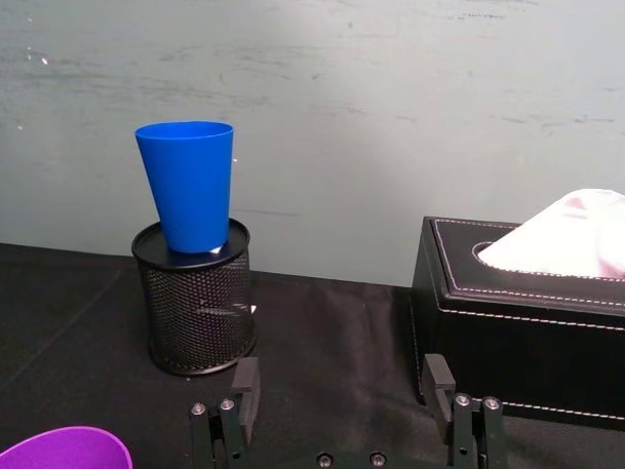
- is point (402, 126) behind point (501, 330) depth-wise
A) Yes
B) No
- A
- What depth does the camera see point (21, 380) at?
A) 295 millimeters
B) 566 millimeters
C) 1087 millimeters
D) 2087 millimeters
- A
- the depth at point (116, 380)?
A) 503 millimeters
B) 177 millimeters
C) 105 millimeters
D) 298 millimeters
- D
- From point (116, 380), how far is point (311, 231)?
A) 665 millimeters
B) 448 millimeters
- B
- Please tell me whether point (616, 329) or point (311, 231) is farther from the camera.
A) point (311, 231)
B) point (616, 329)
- A
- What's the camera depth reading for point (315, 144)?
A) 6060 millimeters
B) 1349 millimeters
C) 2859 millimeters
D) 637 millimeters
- D
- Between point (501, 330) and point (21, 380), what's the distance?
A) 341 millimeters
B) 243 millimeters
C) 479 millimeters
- A
